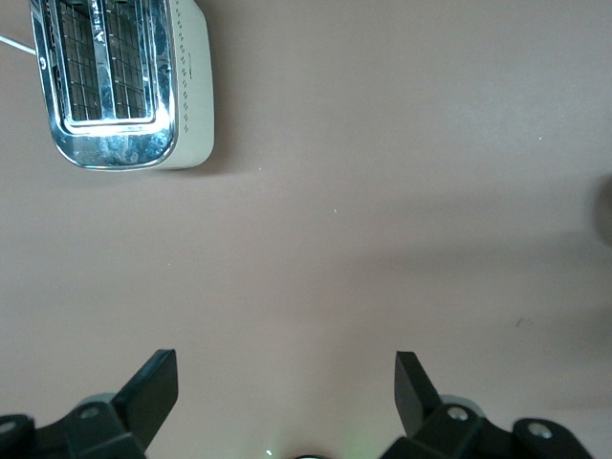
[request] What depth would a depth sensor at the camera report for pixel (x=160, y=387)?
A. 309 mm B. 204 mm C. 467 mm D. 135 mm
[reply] D
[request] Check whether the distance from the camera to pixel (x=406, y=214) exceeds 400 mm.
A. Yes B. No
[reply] A
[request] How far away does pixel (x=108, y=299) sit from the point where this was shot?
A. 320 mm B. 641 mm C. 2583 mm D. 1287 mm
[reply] B
